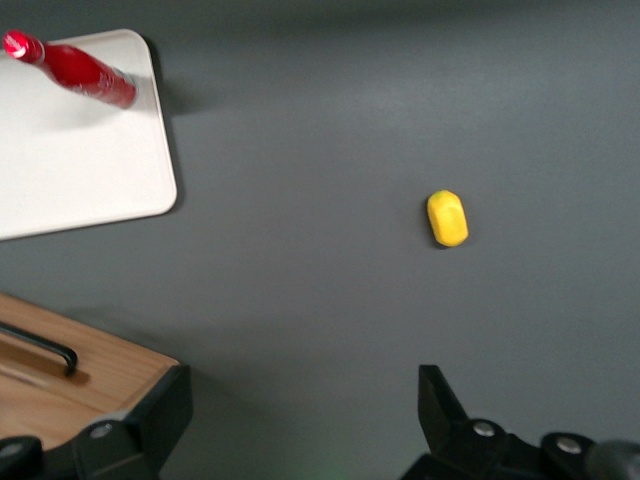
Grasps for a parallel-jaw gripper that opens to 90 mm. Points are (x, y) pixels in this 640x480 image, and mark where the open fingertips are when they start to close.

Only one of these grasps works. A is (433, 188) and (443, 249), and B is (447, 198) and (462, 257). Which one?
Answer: A

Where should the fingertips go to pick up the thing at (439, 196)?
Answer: [[423, 225], [465, 211]]

